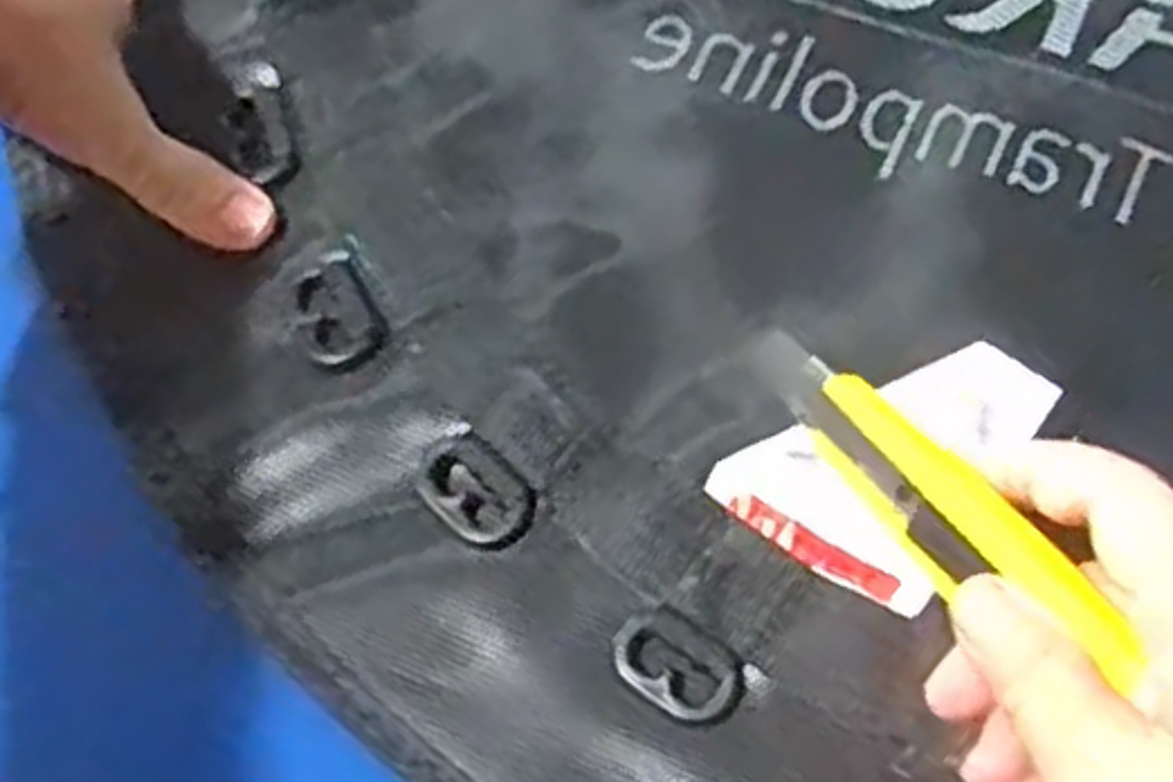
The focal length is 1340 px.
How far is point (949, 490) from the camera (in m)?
0.339
